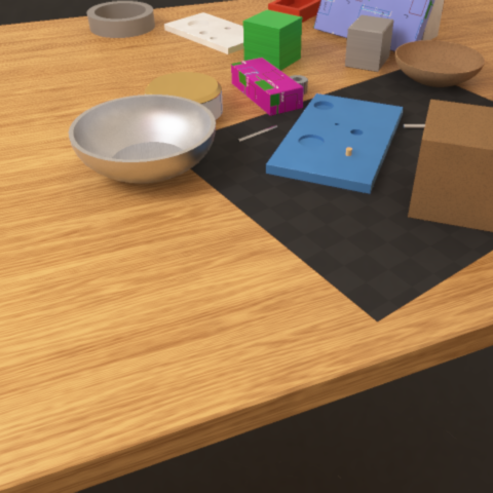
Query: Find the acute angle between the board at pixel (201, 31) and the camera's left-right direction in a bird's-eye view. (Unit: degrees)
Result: 46 deg.
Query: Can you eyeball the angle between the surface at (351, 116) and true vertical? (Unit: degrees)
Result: 90 deg.
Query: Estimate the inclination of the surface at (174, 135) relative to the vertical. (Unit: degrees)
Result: 53 deg.
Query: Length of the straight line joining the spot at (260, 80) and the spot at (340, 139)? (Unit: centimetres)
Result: 13.9 centimetres.
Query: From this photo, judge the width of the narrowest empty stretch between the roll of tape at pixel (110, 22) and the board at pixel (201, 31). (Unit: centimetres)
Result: 1.8 centimetres.
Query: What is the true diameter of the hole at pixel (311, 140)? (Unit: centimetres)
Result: 2.7 centimetres.
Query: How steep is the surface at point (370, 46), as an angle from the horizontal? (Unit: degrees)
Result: 90 deg.
